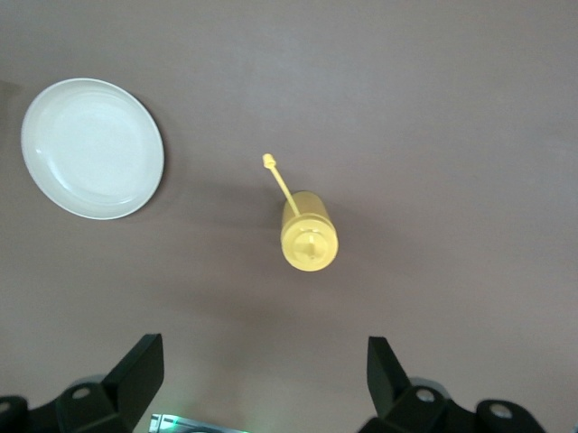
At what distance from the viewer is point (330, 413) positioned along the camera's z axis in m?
0.638

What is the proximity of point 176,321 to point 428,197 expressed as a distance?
0.458m

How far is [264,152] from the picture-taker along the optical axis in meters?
0.518

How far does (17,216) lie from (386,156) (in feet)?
1.888

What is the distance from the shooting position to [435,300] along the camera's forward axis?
1.905ft

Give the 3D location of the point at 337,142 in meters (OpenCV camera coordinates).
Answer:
(0.068, -0.112, 0.515)

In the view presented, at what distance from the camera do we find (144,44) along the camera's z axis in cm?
48.0

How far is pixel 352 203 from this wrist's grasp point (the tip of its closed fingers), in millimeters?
398

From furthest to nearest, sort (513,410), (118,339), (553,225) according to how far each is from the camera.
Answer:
1. (118,339)
2. (553,225)
3. (513,410)

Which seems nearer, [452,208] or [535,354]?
[452,208]

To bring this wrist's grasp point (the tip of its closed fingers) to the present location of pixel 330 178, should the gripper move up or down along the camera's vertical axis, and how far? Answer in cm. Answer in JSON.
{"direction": "up", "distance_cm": 12.0}

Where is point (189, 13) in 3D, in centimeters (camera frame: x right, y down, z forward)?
(-13.9, -27.8, 47.1)

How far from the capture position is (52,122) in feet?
1.629

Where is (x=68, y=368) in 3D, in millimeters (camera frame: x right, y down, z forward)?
(-393, 266, 610)

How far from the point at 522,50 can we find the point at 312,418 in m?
0.685

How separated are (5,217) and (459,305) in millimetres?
743

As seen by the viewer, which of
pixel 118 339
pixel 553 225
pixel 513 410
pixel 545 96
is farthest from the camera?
pixel 118 339

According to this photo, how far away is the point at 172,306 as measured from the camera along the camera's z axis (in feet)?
1.905

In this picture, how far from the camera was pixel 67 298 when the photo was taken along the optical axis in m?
0.576

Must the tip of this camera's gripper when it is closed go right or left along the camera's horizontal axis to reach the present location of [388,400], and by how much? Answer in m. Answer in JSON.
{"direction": "right", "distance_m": 0.043}

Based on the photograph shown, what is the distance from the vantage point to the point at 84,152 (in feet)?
1.678

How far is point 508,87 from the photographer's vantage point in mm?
497

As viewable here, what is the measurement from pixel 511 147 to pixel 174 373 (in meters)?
0.664

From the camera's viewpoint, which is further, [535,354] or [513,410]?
[535,354]

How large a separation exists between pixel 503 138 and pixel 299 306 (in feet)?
1.336

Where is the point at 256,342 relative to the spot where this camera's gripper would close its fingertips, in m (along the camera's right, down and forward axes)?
(-0.050, 0.154, 0.436)
